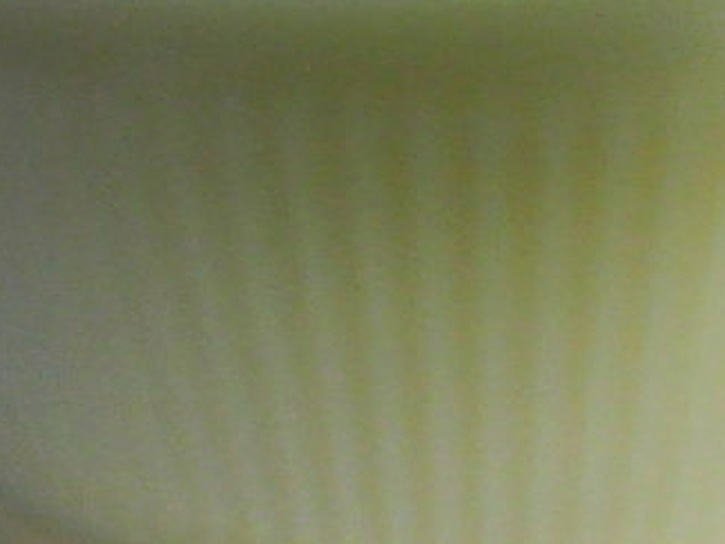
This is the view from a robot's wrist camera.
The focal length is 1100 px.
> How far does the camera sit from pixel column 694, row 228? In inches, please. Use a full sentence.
Pixel column 694, row 228 appears at a camera distance of 3.9 in.
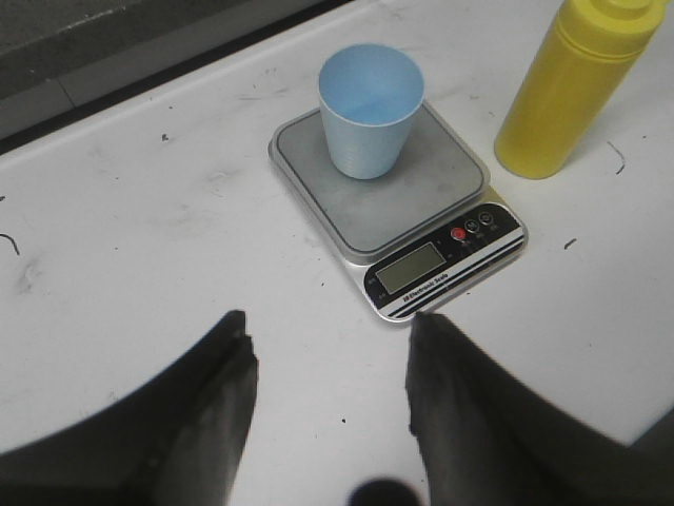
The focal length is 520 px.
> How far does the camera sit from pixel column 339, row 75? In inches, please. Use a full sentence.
Pixel column 339, row 75 appears at a camera distance of 14.7 in.
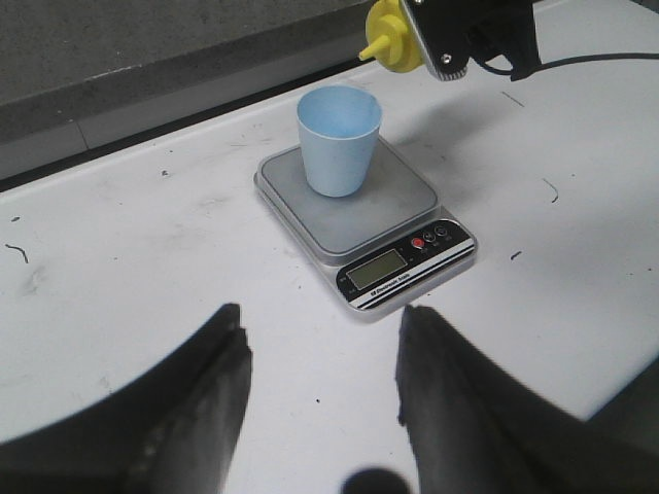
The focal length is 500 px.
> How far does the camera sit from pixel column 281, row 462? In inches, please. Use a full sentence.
Pixel column 281, row 462 appears at a camera distance of 14.2 in.
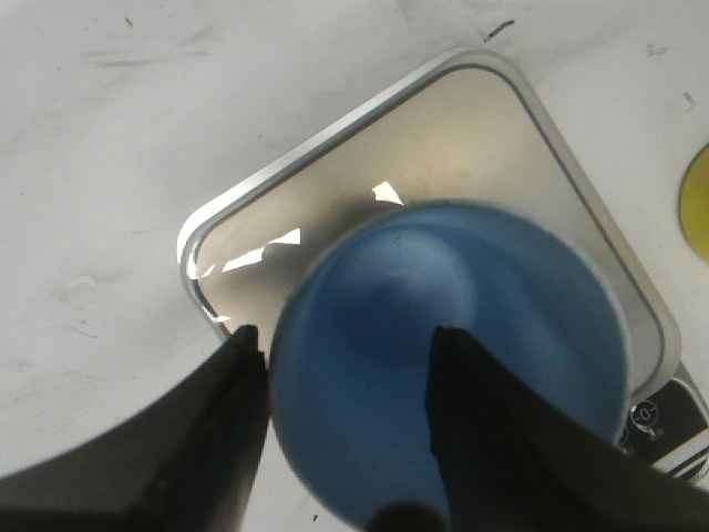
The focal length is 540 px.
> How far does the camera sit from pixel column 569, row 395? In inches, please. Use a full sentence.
Pixel column 569, row 395 appears at a camera distance of 5.4 in.
